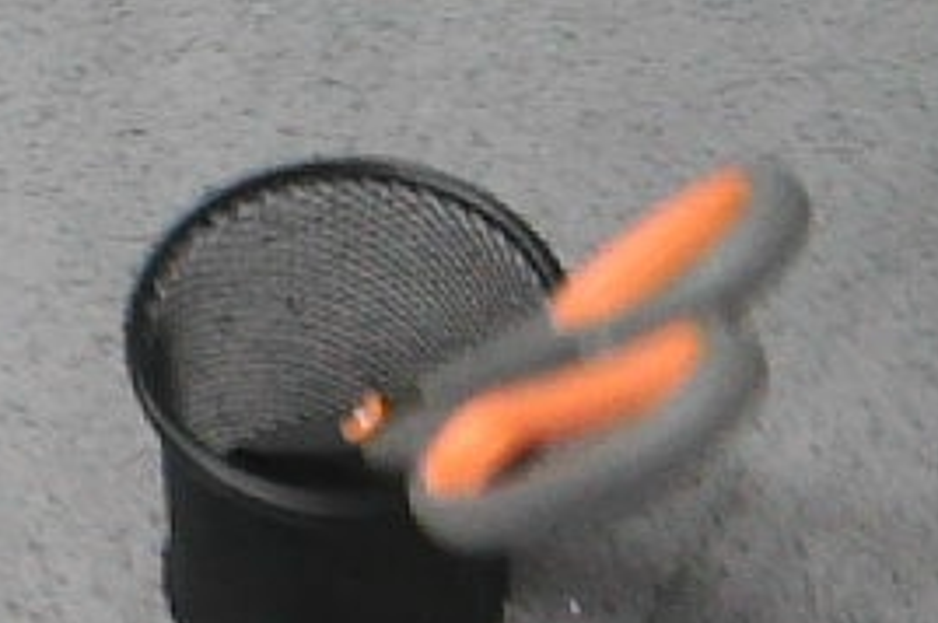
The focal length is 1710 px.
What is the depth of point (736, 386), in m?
0.248
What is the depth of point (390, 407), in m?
0.339
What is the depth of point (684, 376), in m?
0.254
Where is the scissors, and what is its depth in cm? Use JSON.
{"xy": [586, 404], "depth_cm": 27.0}
